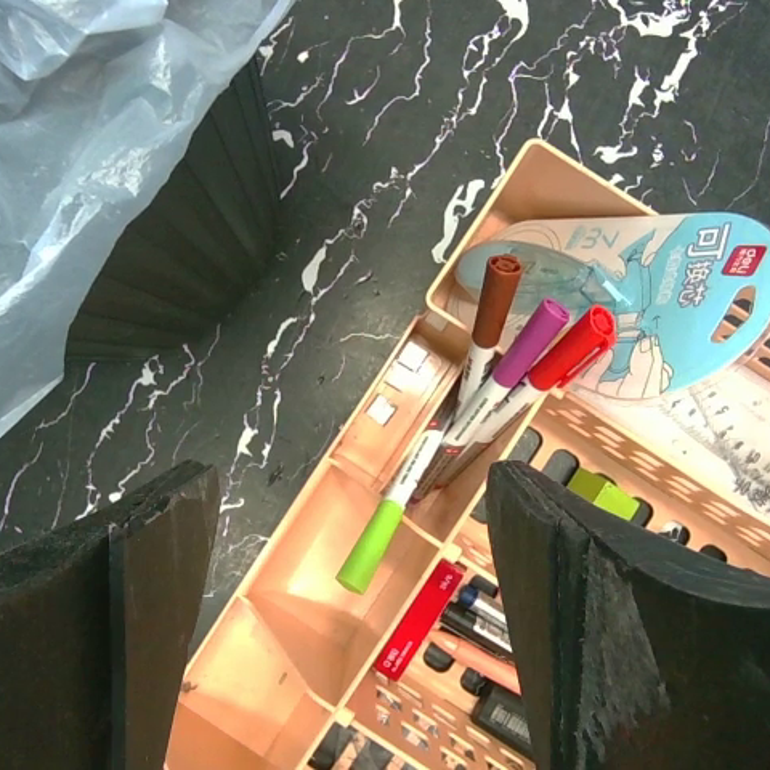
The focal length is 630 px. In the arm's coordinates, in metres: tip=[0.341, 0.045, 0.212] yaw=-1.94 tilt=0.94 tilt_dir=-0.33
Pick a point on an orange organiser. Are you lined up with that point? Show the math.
Orange organiser: at (252, 725)
Going straight down, the gripper lands at: (358, 445)
Offset right in the picture ≈ -0.057 m
Offset up in the picture ≈ -0.152 m
Picture right, in the arm's axes = (cos(yaw), sin(yaw)) = (cos(-1.94), sin(-1.94)) = (-0.361, -0.933)
Picture up, in the arm's axes = (-sin(yaw), cos(yaw)) = (0.933, -0.361)
Move = offset right * picture right + offset up * picture up = -0.057 * (-0.361, -0.933) + (-0.152) * (0.933, -0.361) = (-0.121, 0.108) m
New position = tip + move = (0.341, 0.045) + (-0.121, 0.108) = (0.220, 0.153) m
Length of the move = sqrt((-0.121)^2 + 0.108^2) = 0.162 m
Lined up (within 0.02 m)? 0.162 >= 0.02, so no
